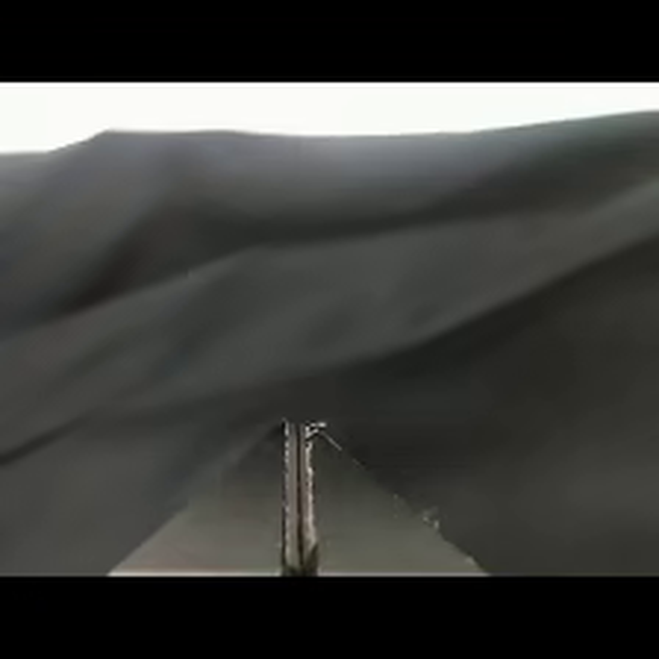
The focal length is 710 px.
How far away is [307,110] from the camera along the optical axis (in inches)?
10.58

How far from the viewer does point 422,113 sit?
11.83 inches

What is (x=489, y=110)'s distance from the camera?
1.040 ft

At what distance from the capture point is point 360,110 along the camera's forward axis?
28.3 centimetres

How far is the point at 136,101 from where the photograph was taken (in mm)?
231
